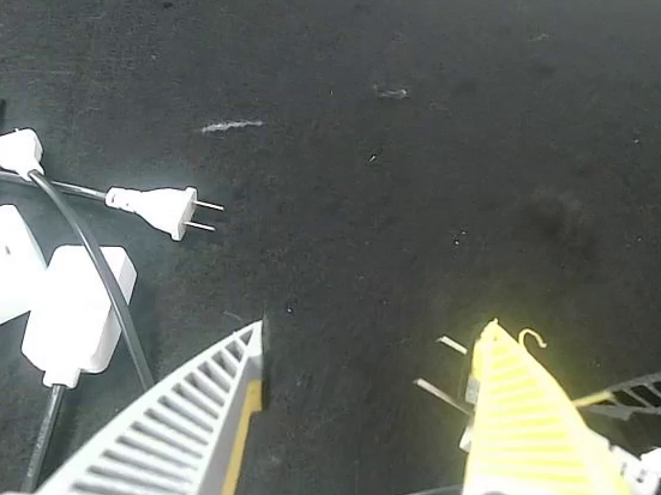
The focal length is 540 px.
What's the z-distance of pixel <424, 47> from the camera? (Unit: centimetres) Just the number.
34.3
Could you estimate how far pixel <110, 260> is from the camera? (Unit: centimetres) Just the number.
21.6
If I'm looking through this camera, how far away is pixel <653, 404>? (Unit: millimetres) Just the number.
122
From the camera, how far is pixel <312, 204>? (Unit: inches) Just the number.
10.4
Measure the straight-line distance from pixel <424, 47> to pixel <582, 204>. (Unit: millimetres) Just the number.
142
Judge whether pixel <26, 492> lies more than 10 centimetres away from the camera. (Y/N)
Y
